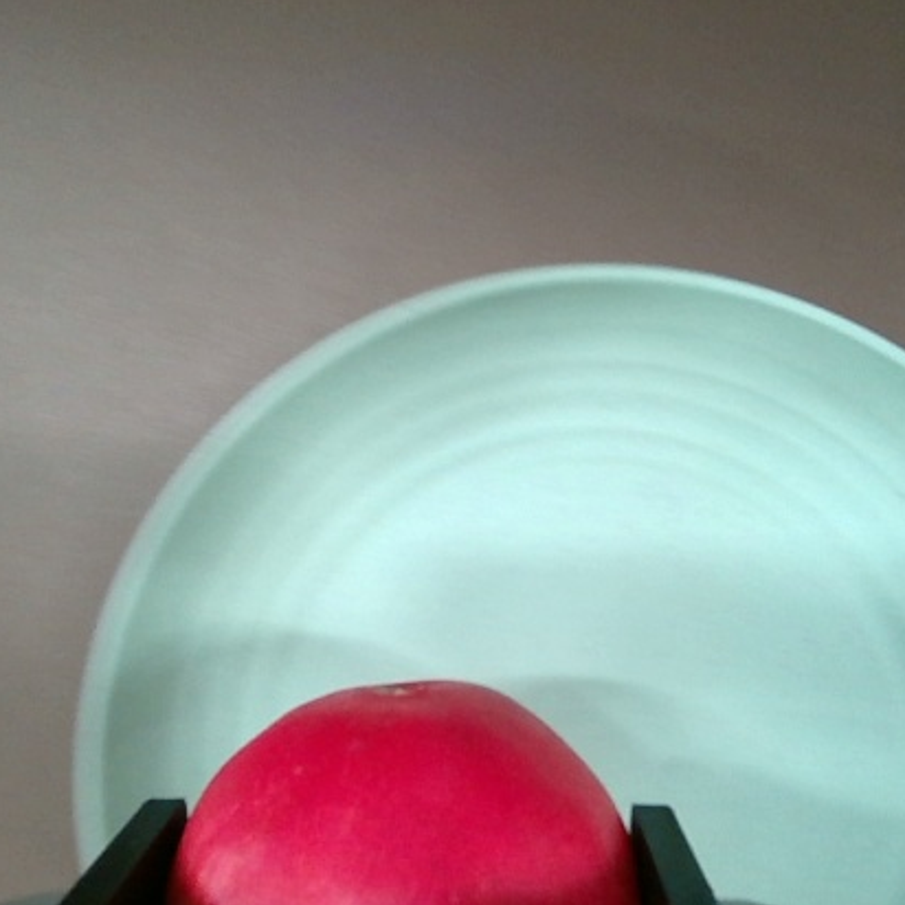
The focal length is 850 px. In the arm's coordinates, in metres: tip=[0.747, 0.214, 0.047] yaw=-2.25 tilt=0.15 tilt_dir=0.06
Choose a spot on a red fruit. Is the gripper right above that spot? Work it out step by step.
Red fruit: pixel (405, 870)
Spot straight below the gripper: (415, 831)
Gap right in the image ≈ 0.006 m
Gap up in the image ≈ 0.011 m (as if seen from straight overhead; perspective puts the point's pixel below the landing spot)
Image right, in the arm's axes = (cos(yaw), sin(yaw)) = (cos(-2.25), sin(-2.25)) = (-0.628, -0.778)
Image up, in the arm's axes = (-sin(yaw), cos(yaw)) = (0.778, -0.628)
Move = gap right * image right + gap up * image up = 0.006 * (-0.628, -0.778) + 0.011 * (0.778, -0.628) = (0.005, -0.012) m
Target = tip + move = (0.747, 0.214) + (0.005, -0.012) = (0.752, 0.202) m
Distance to move = sqrt(0.005^2 + (-0.012)^2) = 0.013 m
Lined up (within 0.02 m)? 0.013 < 0.02, so yes
